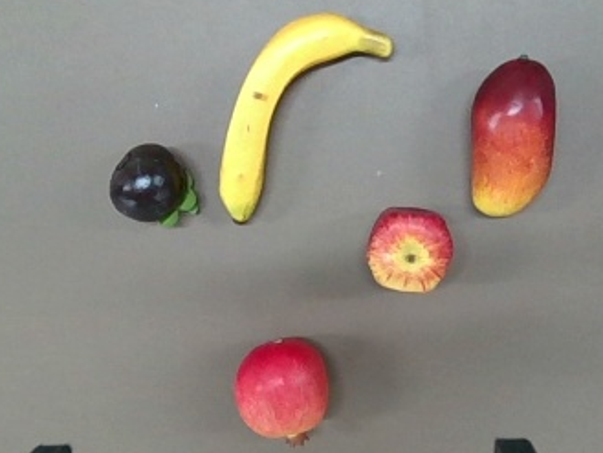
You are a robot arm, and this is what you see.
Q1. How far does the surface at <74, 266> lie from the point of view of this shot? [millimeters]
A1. 628

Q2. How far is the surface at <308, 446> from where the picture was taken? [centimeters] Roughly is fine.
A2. 63

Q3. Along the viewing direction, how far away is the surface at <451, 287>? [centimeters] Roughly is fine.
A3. 59

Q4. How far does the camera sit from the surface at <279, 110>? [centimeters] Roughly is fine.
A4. 58

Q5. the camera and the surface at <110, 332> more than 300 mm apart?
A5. Yes

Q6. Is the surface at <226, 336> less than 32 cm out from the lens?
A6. No

